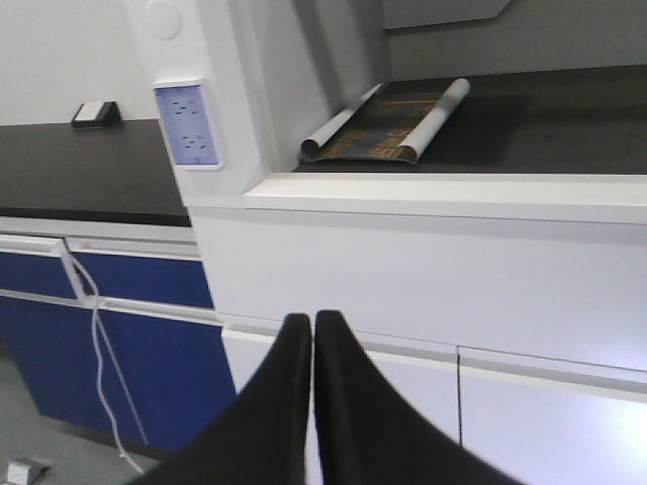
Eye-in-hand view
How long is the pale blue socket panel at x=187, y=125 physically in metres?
Approximately 0.095 m.
